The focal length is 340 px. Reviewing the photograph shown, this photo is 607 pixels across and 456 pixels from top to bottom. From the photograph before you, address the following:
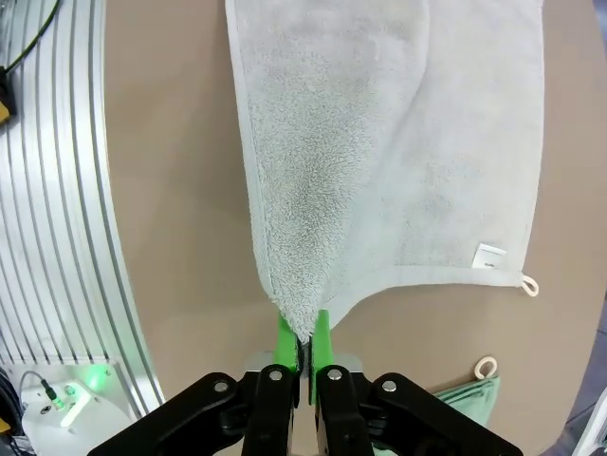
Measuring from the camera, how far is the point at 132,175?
0.249m

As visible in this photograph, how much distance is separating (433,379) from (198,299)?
0.257 meters

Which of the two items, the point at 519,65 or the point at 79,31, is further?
the point at 79,31

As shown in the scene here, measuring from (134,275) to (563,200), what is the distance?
17.70 inches

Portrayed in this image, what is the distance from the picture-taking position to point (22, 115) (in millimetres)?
331

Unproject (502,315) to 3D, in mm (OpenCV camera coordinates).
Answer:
(218, 87, 330)

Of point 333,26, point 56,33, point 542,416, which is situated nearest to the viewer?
point 333,26

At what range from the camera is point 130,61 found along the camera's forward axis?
22.9 cm

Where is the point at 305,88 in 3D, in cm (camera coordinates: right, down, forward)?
(0.1, -9.3, 20.3)

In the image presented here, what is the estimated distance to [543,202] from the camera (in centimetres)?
30.9

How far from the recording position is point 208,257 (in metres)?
0.272

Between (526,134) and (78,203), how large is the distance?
52.5 centimetres

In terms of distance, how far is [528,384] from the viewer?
14.46 inches

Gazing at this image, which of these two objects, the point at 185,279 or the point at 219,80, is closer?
the point at 219,80

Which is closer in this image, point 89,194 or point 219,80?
point 219,80

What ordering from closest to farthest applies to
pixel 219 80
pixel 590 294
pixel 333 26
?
pixel 333 26 < pixel 219 80 < pixel 590 294

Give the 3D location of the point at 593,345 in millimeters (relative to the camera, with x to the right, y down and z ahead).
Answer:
(457, 172, 385)

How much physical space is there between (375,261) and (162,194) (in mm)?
180

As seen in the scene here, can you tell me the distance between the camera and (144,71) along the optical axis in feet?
0.764

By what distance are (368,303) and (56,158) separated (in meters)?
0.414

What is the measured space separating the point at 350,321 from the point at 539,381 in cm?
32.1

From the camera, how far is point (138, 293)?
0.269 m

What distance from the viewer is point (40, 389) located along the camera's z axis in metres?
0.395
